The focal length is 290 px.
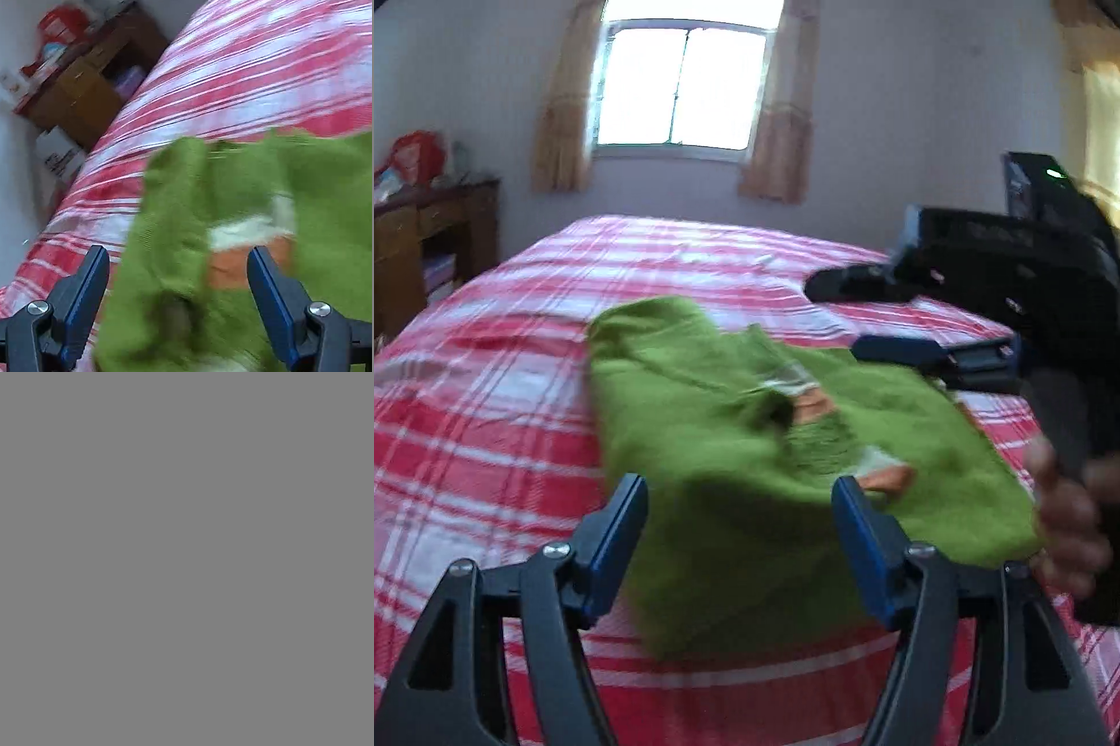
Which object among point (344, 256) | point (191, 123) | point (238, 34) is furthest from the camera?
point (238, 34)

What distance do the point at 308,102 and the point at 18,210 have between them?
188.5 centimetres

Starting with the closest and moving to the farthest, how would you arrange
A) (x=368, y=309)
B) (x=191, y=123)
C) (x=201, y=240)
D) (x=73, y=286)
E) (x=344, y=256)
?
(x=73, y=286) < (x=368, y=309) < (x=344, y=256) < (x=201, y=240) < (x=191, y=123)

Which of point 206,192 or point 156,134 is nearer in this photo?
point 206,192

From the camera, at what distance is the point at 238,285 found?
0.586 ft

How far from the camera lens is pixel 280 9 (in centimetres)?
49.8

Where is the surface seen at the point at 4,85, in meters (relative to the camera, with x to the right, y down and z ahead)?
(-1.173, -0.650, 1.511)

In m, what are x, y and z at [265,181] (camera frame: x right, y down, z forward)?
(0.063, -0.003, 0.223)

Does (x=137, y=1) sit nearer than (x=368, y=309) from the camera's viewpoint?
No

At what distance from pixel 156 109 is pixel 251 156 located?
29.6cm

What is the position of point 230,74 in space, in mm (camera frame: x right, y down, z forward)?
(70, -172, 417)

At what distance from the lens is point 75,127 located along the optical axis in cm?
163.1

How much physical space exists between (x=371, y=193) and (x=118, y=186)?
319 millimetres

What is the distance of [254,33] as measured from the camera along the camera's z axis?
47.6 cm

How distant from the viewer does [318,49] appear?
12.29 inches

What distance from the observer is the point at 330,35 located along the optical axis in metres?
0.32

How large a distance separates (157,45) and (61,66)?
0.84 m

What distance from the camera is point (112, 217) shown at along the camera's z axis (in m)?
0.35

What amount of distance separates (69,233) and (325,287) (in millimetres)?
354

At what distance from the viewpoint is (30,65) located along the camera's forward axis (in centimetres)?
171.6

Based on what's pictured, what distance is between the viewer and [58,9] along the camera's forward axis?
1679mm

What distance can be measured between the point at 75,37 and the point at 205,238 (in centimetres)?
210.5
